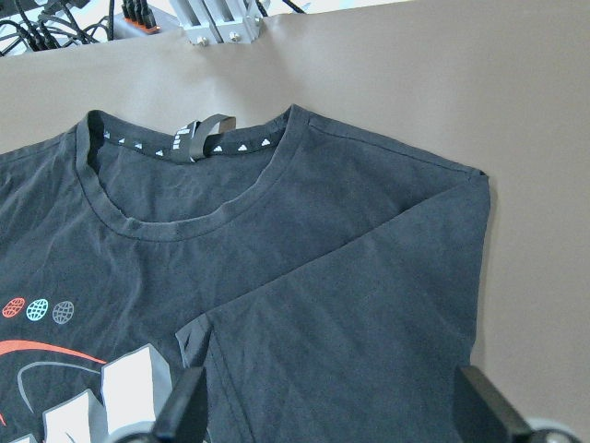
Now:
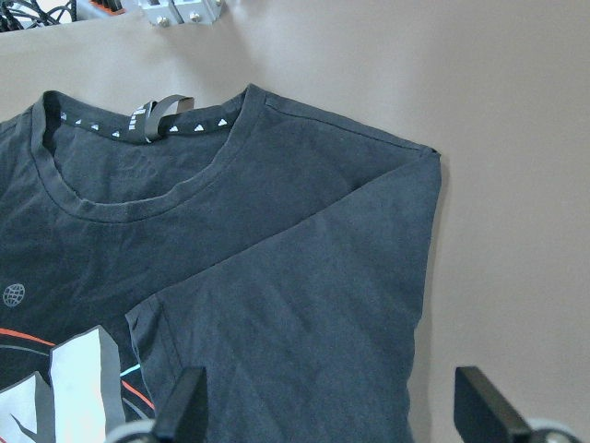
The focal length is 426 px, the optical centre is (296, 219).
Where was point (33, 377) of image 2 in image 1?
[85, 395]
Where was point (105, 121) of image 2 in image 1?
[148, 140]
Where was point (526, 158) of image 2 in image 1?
[576, 180]
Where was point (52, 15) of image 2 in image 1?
[87, 32]
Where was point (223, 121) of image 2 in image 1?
[266, 141]
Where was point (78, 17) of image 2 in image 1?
[115, 35]
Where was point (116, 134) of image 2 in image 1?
[160, 153]
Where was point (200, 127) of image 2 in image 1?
[244, 147]
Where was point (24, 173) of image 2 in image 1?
[69, 192]
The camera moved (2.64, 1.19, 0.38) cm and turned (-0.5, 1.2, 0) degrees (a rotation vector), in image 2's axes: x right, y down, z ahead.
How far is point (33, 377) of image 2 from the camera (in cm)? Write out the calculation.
Same point in image 1: (85, 395)
Lens distortion: small
Corrected for the turn = (85, 395) rotated by (0.5, -1.2, 0) degrees = (75, 393)
Parallax in x = 75 - 33 = 42 px
Pixels from centre = 75 - 296 = -221 px
Depth = (focal length × move right - pixels from centre × move ahead) / parallax = (426 × 2.64 - (-221) × 0.38) / 42 = (1124.64 - (-83.98)) / 42 = 1208.62 / 42 = 28.8 cm
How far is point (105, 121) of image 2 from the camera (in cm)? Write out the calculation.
Same point in image 1: (148, 140)
Lens distortion: small
Corrected for the turn = (148, 140) rotated by (0.5, -1.2, 0) degrees = (138, 136)
Parallax in x = 138 - 105 = 33 px
Pixels from centre = 138 - 296 = -158 px
Depth = (focal length × move right - pixels from centre × move ahead) / parallax = (426 × 2.64 - (-158) × 0.38) / 33 = (1124.64 - (-60.04)) / 33 = 1184.68 / 33 = 35.9 cm
